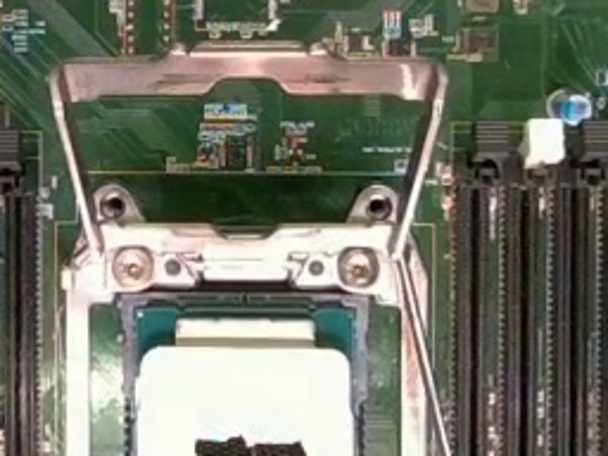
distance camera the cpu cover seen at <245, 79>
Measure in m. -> It's roughly 0.193 m from the lens.
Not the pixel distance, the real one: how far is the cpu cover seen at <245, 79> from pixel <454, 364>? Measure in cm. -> The distance is about 7.4 cm.
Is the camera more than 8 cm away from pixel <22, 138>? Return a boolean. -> True
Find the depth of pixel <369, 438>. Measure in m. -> Roughly 0.206 m from the viewpoint.
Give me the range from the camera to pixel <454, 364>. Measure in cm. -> Its depth is about 20.5 cm.
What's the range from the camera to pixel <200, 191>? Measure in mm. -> Approximately 199 mm.
